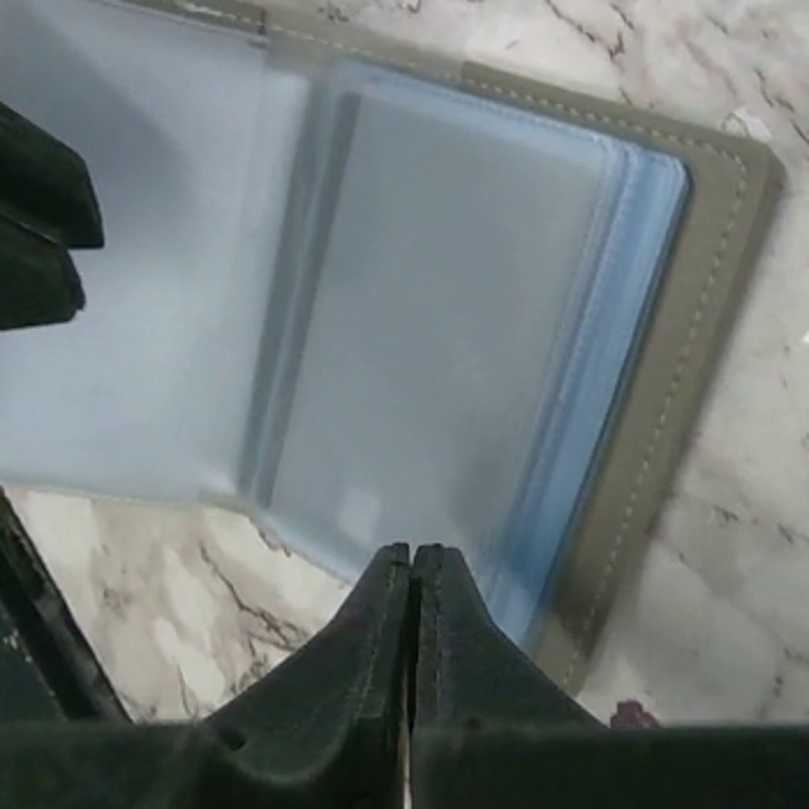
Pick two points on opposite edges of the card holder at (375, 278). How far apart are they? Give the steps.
Actual size ≈ 10.1 cm
Edge pixels: (216, 503), (355, 38)
Size in pixels = √((355 − 216)² + (503 − 38)²) = 485 px
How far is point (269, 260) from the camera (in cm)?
17.8
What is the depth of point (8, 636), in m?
0.28
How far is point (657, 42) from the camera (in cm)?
14.4
